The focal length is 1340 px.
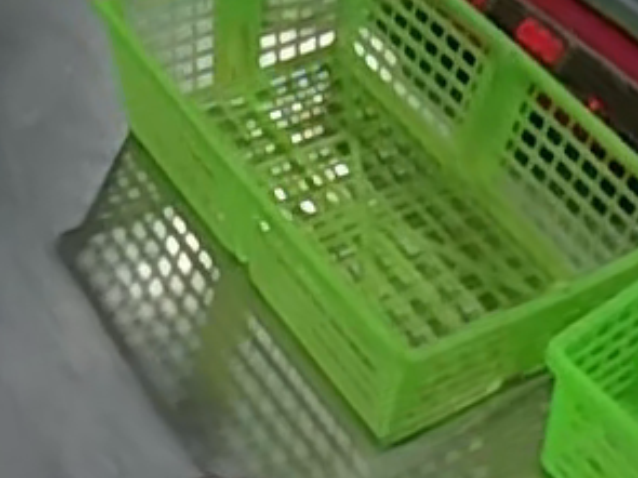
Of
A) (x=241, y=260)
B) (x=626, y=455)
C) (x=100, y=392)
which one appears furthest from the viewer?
(x=241, y=260)

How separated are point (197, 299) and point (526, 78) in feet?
0.80

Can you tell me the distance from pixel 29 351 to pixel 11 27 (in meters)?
0.29

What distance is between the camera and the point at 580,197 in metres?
0.83

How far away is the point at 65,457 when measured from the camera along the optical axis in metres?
0.73

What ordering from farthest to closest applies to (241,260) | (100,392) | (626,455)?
(241,260), (100,392), (626,455)

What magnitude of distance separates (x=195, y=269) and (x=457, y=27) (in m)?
0.24

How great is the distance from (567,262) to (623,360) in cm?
11.4

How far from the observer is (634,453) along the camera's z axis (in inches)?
26.64

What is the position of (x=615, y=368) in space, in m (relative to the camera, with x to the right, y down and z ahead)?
(0.162, 0.071, 0.750)

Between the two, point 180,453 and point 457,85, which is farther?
point 457,85

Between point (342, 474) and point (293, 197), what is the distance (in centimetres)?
20.9

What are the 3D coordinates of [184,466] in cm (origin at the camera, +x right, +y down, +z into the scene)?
(-7.3, 12.3, 72.4)

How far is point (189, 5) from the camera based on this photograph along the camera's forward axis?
885mm

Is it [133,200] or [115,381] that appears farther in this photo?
[133,200]

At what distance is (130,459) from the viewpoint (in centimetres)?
72.7

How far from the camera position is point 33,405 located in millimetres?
752

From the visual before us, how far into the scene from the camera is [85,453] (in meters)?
0.73

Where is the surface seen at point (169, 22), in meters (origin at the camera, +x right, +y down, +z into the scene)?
(-0.098, -0.142, 0.882)

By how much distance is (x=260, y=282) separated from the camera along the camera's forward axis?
826 millimetres

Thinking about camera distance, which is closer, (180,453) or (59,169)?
(180,453)

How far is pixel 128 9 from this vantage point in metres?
0.88
